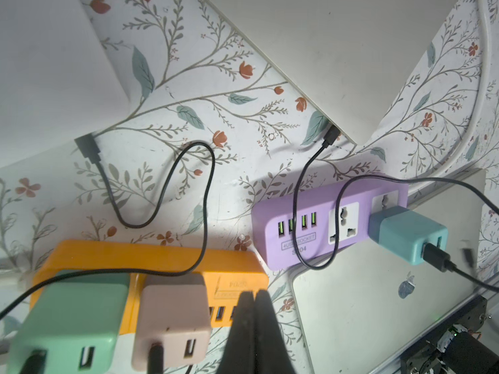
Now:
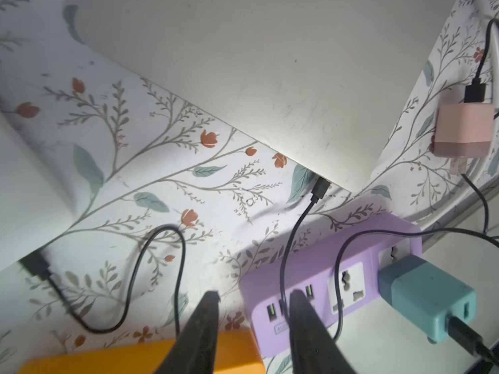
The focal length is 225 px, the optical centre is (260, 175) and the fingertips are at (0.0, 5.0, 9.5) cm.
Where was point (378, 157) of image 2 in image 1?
[380, 121]
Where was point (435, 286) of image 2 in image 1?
[417, 223]
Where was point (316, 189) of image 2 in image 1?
[328, 135]
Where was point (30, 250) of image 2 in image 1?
[86, 131]
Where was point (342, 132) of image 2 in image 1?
[355, 88]
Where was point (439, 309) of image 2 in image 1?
[419, 237]
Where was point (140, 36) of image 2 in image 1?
out of view
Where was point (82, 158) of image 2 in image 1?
[138, 62]
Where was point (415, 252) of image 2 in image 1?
[402, 204]
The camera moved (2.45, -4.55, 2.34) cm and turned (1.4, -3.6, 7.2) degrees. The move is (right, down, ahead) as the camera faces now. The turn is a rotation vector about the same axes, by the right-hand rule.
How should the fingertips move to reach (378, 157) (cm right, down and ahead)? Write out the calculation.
Same point in image 1: (380, 121)
Lens distortion: small
Without the rotation = (380, 121) rotated by (-1.4, 3.6, -7.2) degrees = (390, 109)
Disparity in y = 109 - 157 = -48 px
Pixels from centre = 109 - 175 = -66 px
Depth = (focal length * move down - pixels from centre * move ahead) / disparity = (225 * (-4.55) - (-66) * 2.34) / (-48) = (-1023.75 - (-154.44)) / (-48) = -869.31 / (-48) = 18.1 cm
Right of the camera ~ 9.6 cm
Down from the camera ~ -1.3 cm
Offset = (right, down, depth) - fingertips = (9.6, -1.3, 18.1) - (0.0, 5.0, 9.5) = (9.6, -6.3, 8.6) cm
Between the fingers? no
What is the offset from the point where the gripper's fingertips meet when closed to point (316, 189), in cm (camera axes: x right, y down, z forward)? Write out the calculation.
Same point in image 1: (328, 135)
Lens distortion: small
Without the rotation = (328, 135) rotated by (-1.4, 3.6, -7.2) degrees = (338, 131)
Disparity in y = 131 - 189 = -58 px
Pixels from centre = 131 - 175 = -44 px
Depth = (focal length * move down - pixels from centre * move ahead) / disparity = (225 * (-4.55) - (-44) * 2.34) / (-58) = (-1023.75 - (-102.96)) / (-58) = -920.79 / (-58) = 15.9 cm
Right of the camera = (x - centre x) * depth / focal length = (316 - 260) * 15.9 / 225 = 4.0 cm
Down from the camera = (y - centre y) * depth / focal length = (189 - 175) * 15.9 / 225 = 1.0 cm
Offset = (right, down, depth) - fingertips = (4.0, 1.0, 15.9) - (0.0, 5.0, 9.5) = (4.0, -4.0, 6.4) cm
Between the fingers? no
